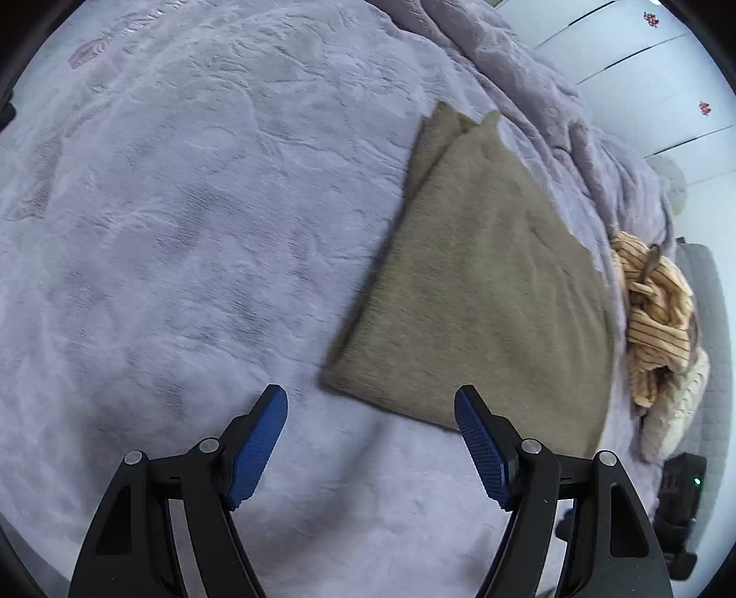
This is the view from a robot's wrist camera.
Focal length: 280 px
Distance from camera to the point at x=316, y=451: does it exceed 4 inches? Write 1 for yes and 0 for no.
1
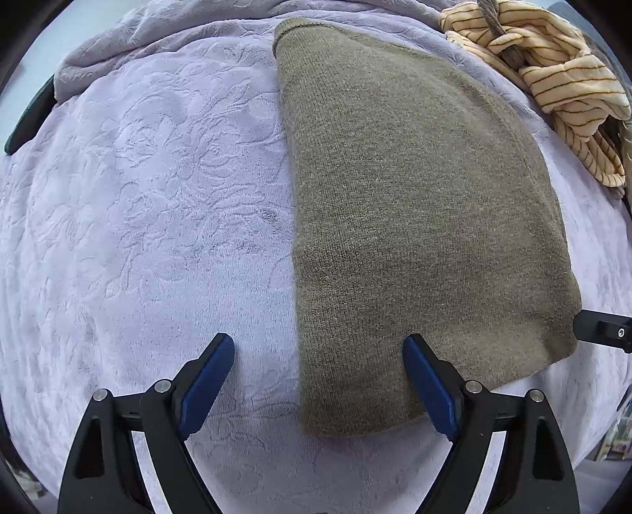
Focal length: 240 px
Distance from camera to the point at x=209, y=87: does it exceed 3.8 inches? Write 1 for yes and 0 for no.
1
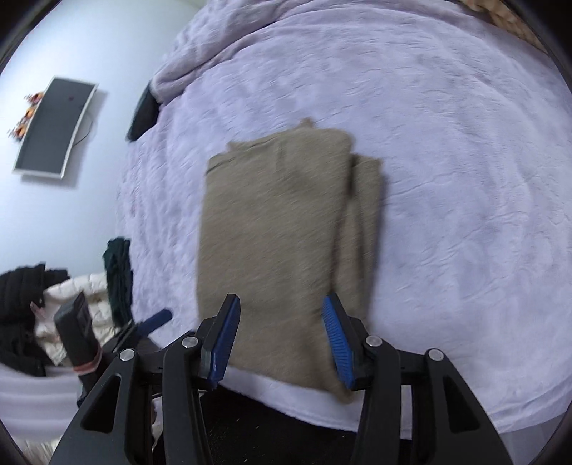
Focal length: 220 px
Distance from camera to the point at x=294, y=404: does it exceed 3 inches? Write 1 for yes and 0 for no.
1
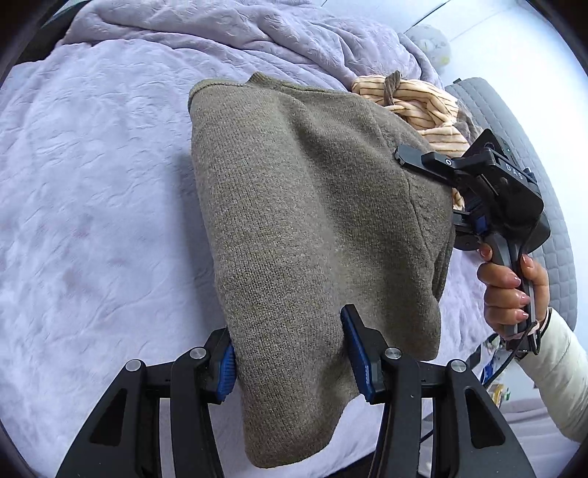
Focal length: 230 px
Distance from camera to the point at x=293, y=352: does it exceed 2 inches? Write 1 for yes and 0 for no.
1
